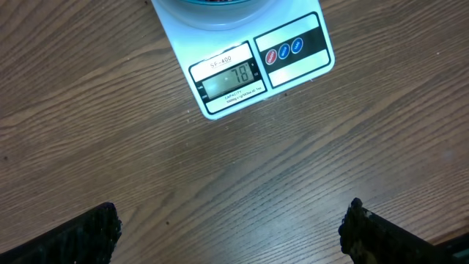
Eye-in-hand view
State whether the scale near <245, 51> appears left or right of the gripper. Right.
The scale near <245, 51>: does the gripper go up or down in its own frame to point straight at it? Up.
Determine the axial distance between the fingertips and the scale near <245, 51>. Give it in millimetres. Around 187 mm.
